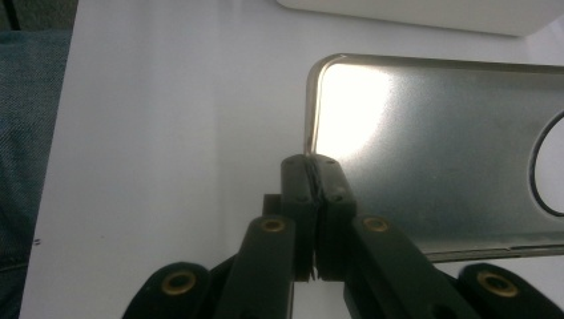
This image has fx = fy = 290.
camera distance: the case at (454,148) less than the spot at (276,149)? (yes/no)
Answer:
Yes.
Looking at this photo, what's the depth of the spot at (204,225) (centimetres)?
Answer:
16.0cm, roughly.
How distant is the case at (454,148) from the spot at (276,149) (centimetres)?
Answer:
I get 10.3cm.
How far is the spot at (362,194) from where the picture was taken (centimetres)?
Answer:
The depth is 11.0cm.
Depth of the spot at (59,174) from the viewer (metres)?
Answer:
About 0.152m from the camera.
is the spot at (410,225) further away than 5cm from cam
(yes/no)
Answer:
Yes.
